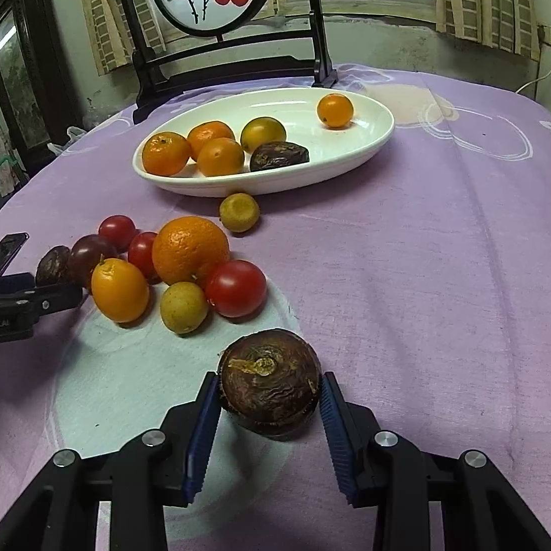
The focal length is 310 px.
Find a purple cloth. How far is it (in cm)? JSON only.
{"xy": [476, 283], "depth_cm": 15.1}
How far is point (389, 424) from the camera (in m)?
0.117
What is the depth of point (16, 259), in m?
0.258
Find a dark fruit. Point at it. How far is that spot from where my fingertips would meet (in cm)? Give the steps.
Where the fingertips would meet: pixel (273, 388), depth ≈ 12.9 cm
Dark fruit: pixel (270, 369), depth ≈ 11.1 cm
Forward = object depth - fingertip depth = 11.1 - 12.9 = -1.8 cm
Right of the fingertips ≈ -0.1 cm
Down from the fingertips ≈ -1.2 cm
Straight-line distance = √(forward² + right² + down²) = √((-1.8)² + (-0.1)² + (-1.2)²) = 2.2 cm
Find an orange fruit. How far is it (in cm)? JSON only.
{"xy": [189, 244], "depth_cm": 15.5}
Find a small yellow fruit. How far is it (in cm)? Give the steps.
Pixel: (239, 213)
Opposite edges: (219, 212), (259, 212)
Span in the image = 259 - 219 = 40 px
Real span ≈ 2.6 cm
Depth = focal length × real span / span in the image = 310 × 2.6 / 40 = 20.1 cm
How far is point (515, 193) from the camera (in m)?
0.189
